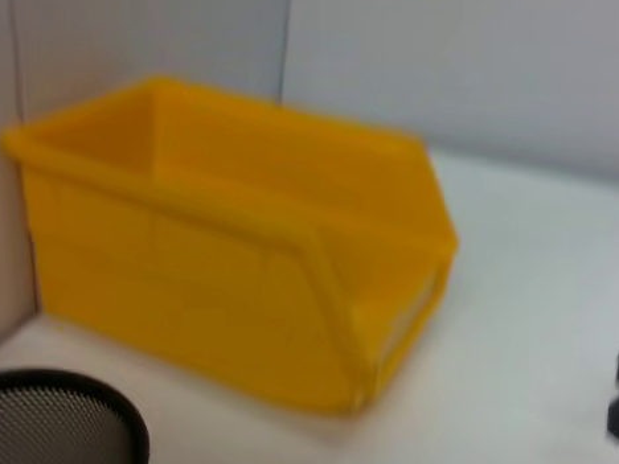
Let me know the depth of the spot at pixel (352, 308). I need it in cm. It's roughly 50.4cm from the lens.
Let me know how far beyond the spot at pixel (307, 352) the spot at pixel (577, 56) sits along the viewing direction. I need it in cm. Approximately 33.4cm.
Please determine how far apart the spot at pixel (307, 352) and the spot at pixel (577, 56) are. I need it in cm. The distance is about 45.6cm.
Give an estimate of the distance between the spot at pixel (87, 271) and the spot at pixel (352, 308). I need it in cm. Around 16.6cm, point to point.
How much is the distance from the spot at pixel (356, 50) to the spot at pixel (332, 246) (cm)? They're about 32.8cm apart.
